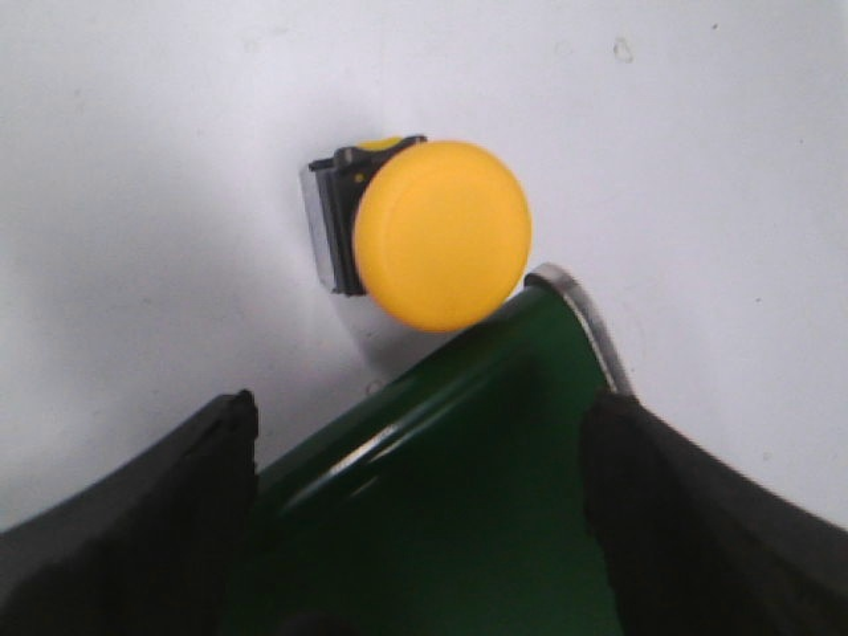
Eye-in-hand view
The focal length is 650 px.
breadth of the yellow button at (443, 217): 4cm
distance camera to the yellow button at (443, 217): 13cm
